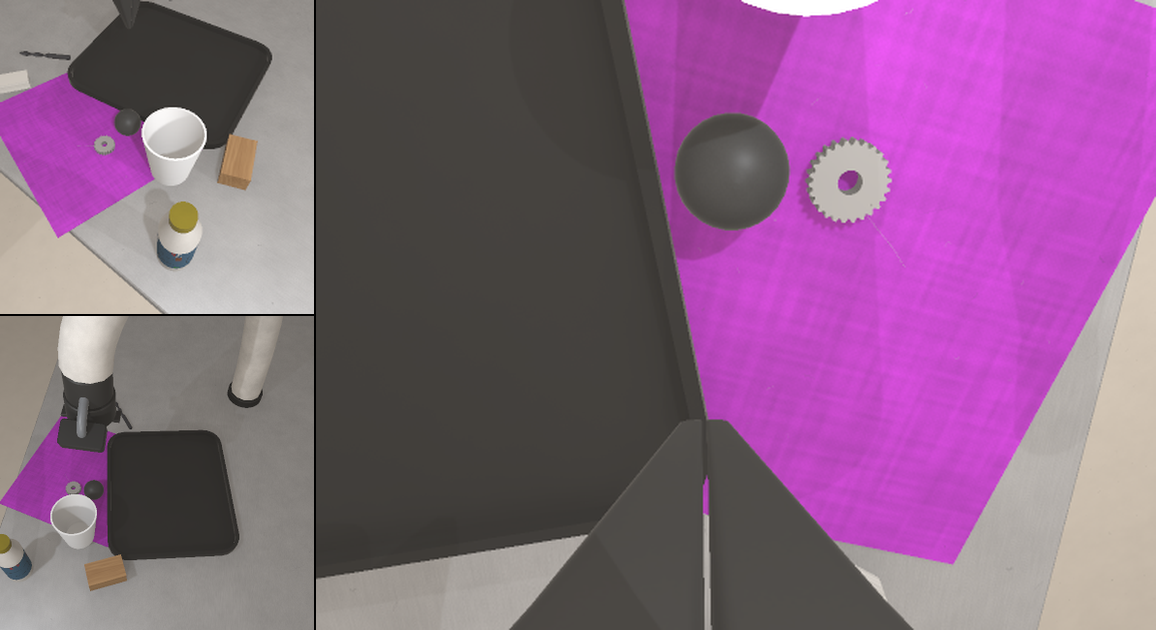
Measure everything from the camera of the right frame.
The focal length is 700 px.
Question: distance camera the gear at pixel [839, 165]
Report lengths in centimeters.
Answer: 27.6

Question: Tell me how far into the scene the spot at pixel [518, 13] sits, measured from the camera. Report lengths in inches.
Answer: 9.8

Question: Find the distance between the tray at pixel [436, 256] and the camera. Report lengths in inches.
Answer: 11.2

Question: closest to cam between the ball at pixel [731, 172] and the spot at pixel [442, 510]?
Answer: ball at pixel [731, 172]

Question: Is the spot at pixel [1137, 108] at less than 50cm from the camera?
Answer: yes

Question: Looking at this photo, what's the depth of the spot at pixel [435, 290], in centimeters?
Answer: 29.0

